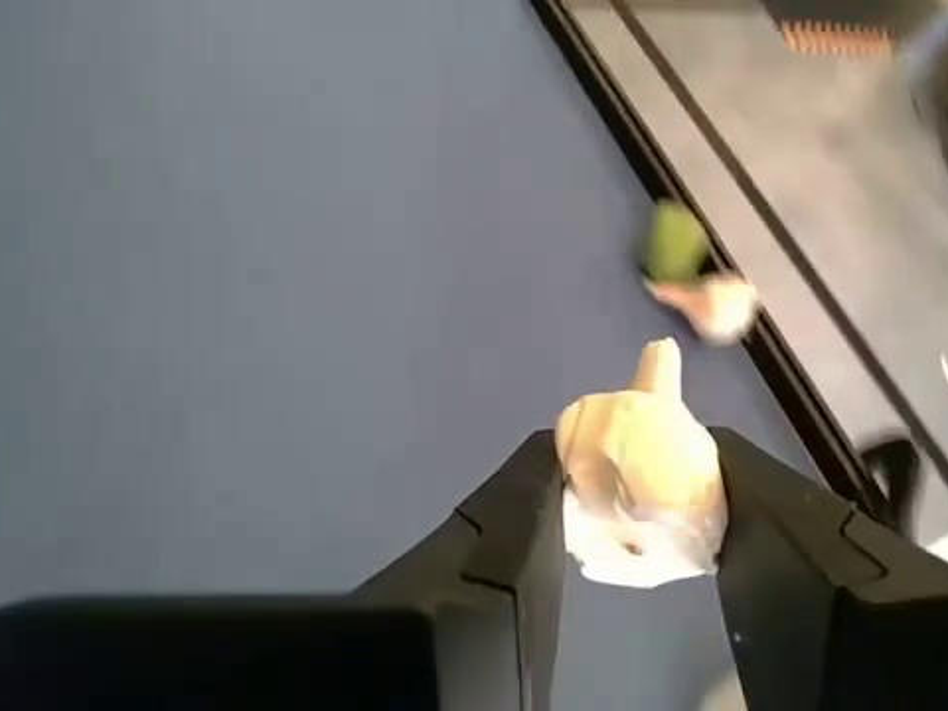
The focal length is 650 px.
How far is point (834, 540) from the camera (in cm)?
6.8
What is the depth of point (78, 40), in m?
0.393
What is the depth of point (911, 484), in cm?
42.4
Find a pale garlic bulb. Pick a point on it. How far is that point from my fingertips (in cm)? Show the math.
Where the fingertips would meet: at (624, 465), depth ≈ 10.9 cm
Pale garlic bulb: at (640, 459), depth ≈ 9.4 cm
Forward = object depth - fingertip depth = 9.4 - 10.9 = -1.5 cm
Right of the fingertips ≈ 0.1 cm
Down from the fingertips ≈ -0.3 cm
Total distance = sqrt(forward^2 + right^2 + down^2) = sqrt((-1.5)^2 + 0.1^2 + (-0.3)^2) = 1.5 cm
